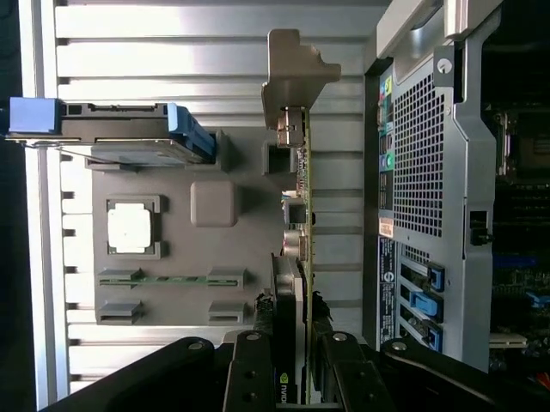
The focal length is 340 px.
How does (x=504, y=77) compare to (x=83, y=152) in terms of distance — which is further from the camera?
(x=504, y=77)

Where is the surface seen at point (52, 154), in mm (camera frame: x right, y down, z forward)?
(-234, -59, 354)

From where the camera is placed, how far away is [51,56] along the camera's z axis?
1.146ft

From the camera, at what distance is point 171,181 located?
347mm

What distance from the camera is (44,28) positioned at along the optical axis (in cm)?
34.8

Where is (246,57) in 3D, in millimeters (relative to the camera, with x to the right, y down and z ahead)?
(-29, -160, 351)

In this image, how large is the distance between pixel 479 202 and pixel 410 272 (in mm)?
153

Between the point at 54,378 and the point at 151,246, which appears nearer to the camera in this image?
the point at 151,246

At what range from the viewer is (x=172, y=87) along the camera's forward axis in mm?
353

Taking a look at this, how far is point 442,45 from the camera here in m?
0.200

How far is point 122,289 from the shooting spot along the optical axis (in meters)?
0.351

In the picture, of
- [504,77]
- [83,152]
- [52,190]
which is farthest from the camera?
[52,190]

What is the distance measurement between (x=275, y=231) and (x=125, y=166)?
160mm

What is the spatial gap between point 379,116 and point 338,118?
4.3 centimetres

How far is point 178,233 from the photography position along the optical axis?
13.80 inches

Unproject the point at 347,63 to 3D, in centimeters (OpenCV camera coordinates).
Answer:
(7.6, -15.3, 35.1)

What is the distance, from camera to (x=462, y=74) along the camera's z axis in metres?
0.204

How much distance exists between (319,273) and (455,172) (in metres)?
0.193

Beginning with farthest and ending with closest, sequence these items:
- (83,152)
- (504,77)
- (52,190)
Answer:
1. (52,190)
2. (504,77)
3. (83,152)

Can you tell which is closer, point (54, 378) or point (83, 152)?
point (83, 152)

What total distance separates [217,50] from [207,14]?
0.127 ft

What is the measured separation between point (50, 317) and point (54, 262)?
6.1cm

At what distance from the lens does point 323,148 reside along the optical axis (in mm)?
356
